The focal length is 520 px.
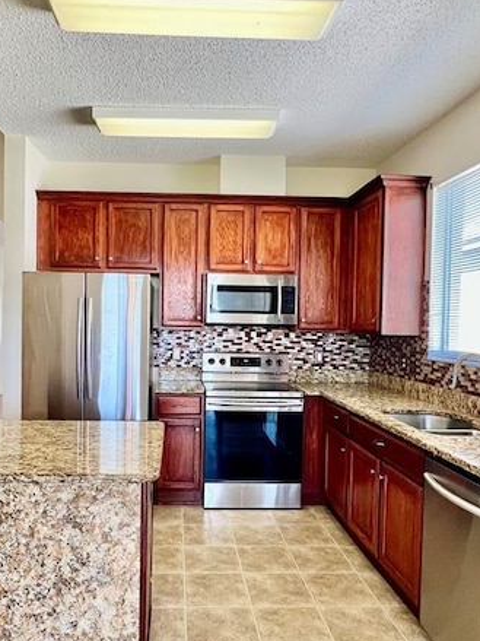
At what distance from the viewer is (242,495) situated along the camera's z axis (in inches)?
154

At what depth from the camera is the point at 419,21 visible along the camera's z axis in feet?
8.15

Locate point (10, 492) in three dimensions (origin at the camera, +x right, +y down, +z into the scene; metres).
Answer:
(-0.89, 0.67, 1.90)

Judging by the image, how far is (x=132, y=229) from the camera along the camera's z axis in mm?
4292

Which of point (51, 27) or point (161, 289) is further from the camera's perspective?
point (161, 289)

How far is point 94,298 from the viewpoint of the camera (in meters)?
3.81

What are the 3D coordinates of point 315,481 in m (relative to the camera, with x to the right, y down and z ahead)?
(0.56, 1.25, 4.02)

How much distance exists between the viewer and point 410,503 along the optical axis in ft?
8.47

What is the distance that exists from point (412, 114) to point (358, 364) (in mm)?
2106

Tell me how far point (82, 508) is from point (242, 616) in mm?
1068

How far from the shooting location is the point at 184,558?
10.0 feet

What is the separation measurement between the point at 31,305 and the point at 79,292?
375mm

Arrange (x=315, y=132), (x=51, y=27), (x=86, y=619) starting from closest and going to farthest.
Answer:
(x=86, y=619) < (x=51, y=27) < (x=315, y=132)

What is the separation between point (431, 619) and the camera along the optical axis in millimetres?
2299

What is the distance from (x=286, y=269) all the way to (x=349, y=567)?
7.76 ft

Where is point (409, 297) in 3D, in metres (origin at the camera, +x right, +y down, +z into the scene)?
(1.20, -0.16, 3.90)

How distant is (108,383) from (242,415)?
40.6 inches

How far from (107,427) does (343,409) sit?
1.73m

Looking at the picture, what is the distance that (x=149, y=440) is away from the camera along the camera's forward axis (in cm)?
223

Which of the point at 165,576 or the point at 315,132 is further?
the point at 315,132

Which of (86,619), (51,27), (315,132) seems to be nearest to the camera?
(86,619)

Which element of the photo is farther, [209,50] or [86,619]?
[209,50]

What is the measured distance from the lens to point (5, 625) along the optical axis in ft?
6.18
